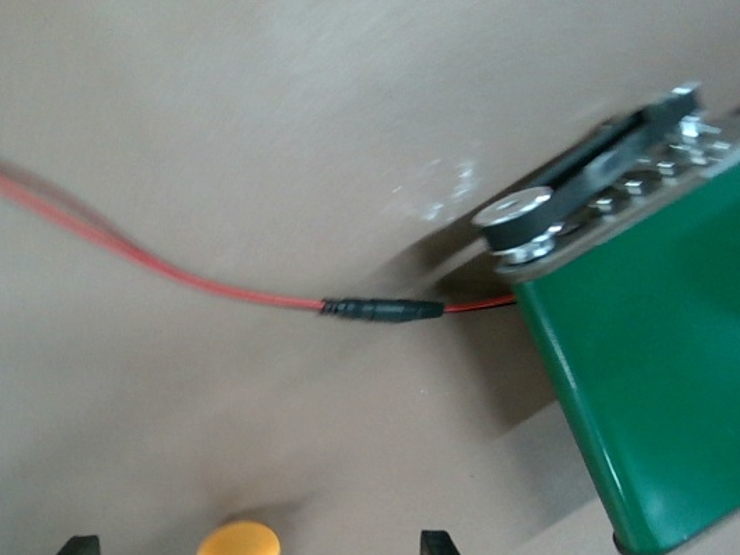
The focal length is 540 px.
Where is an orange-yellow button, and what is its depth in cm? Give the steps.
Location: (240, 554)
Edge pixels: (198, 554), (279, 554)
Apparent size = 279 - 198 = 81 px
Real size ~ 3.8 cm
Distance = focal length * real size / apparent size = 540 * 3.8 / 81 = 25.3 cm
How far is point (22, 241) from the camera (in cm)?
22.8
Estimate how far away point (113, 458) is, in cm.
25.7
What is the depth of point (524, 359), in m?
0.286
